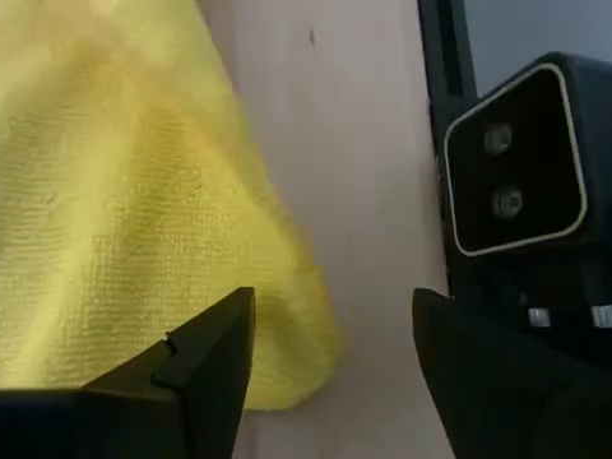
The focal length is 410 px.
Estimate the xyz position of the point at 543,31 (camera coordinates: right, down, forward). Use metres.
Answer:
(0.097, -0.081, 0.170)

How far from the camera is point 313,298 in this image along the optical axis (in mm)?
115

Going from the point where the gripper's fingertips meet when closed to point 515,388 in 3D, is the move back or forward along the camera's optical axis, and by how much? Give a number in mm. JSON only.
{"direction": "back", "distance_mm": 45}

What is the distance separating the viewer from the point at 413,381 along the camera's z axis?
125 mm

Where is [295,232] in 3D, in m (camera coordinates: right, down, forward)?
(-0.003, 0.001, 0.121)

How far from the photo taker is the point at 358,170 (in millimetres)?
136

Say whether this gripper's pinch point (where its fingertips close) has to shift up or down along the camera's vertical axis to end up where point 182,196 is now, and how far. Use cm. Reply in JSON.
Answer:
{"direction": "up", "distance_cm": 2.9}

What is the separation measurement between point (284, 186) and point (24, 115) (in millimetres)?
74

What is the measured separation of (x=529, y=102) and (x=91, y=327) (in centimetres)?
12.3

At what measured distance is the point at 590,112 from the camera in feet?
0.306

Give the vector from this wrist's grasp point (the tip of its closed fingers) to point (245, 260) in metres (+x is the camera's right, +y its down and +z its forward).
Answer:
(-0.024, -0.012, 0.004)

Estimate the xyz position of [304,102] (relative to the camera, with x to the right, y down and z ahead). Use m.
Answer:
(-0.001, -0.042, 0.136)

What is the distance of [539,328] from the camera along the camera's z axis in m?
0.117

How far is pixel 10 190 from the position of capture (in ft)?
0.344

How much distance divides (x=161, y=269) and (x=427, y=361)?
2.79 inches

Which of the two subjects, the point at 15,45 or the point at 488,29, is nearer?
the point at 15,45

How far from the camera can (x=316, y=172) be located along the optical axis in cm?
13.2

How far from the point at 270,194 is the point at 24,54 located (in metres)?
0.080

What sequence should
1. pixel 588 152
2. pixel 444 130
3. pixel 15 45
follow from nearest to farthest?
pixel 588 152, pixel 15 45, pixel 444 130

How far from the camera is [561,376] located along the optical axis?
62mm

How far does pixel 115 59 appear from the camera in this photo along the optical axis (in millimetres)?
120

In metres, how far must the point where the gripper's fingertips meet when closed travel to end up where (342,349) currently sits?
0.019

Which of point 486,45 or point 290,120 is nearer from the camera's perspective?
point 290,120

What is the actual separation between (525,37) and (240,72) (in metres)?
0.117

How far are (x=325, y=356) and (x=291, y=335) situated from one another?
0.012 meters

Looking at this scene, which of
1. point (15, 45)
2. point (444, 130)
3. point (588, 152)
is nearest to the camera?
point (588, 152)
